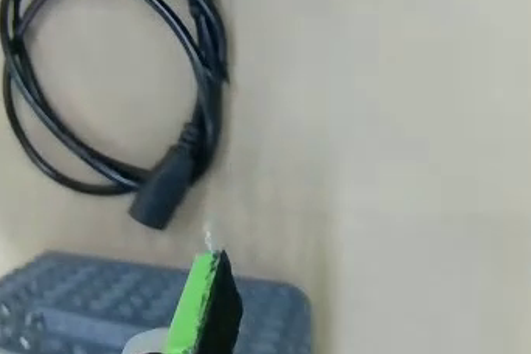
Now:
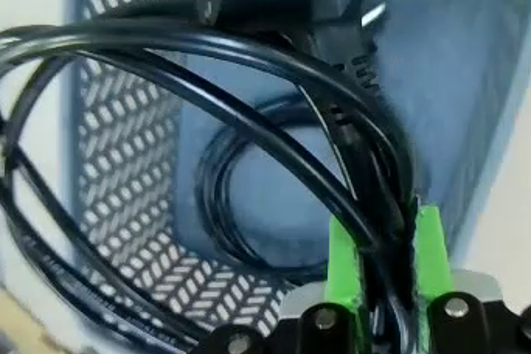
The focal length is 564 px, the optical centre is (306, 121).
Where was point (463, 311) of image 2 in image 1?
on the gripper
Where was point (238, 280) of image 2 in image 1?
out of view
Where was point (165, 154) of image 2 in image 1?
out of view
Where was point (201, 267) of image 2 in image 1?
out of view
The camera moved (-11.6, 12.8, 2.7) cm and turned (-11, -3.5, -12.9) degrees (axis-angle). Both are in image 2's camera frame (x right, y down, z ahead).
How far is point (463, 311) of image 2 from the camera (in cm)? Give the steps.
In image 1: it moves with the camera, so can't triangulate
Estimated depth ≈ 10.4 cm
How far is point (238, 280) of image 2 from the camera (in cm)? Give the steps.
In image 1: out of view, so can't triangulate
Estimated depth ≈ 43.3 cm
